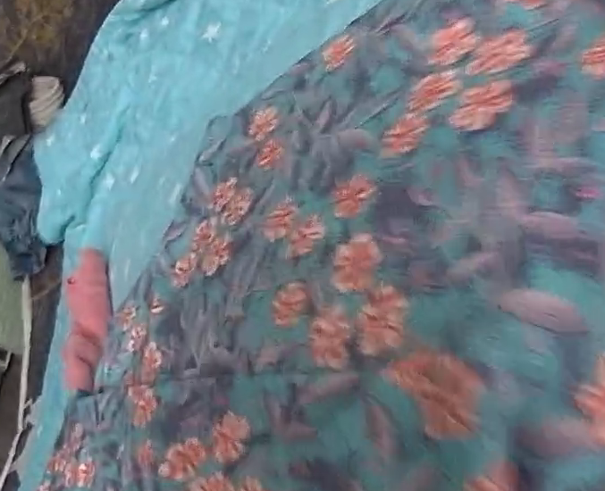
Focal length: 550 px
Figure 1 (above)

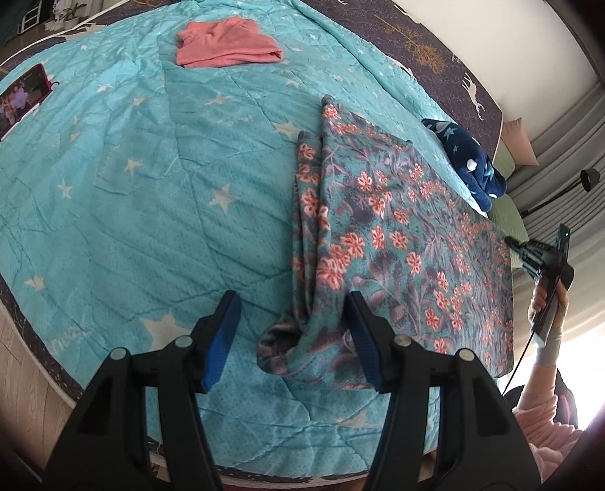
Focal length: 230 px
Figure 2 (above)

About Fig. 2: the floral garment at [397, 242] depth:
16.3 cm
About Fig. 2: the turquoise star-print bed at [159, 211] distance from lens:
13.0 cm
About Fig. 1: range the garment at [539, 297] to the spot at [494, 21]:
12.0 cm
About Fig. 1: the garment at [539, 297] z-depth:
12.4 cm
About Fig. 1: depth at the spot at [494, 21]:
19.0 cm
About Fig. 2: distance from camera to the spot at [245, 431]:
8.3 cm
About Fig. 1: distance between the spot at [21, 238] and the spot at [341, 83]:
107.4 cm
